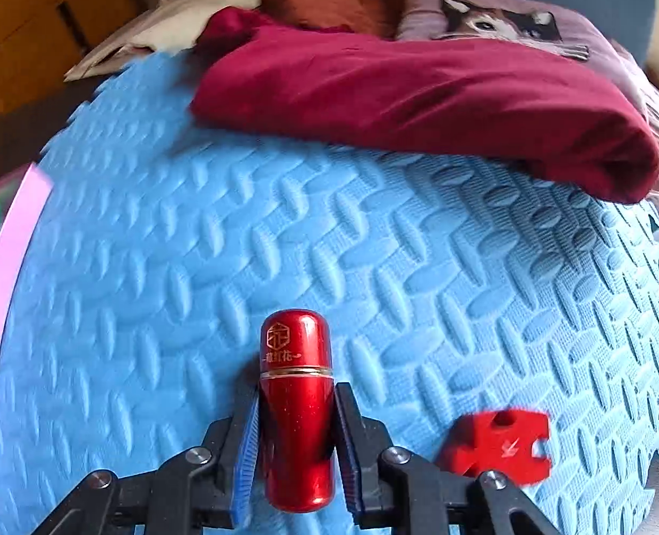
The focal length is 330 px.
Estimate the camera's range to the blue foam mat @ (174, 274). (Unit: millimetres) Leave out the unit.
151
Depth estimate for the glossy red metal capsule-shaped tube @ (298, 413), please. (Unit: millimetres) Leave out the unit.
97
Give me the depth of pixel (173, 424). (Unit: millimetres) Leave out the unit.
118
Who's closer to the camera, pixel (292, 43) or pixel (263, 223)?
pixel (263, 223)
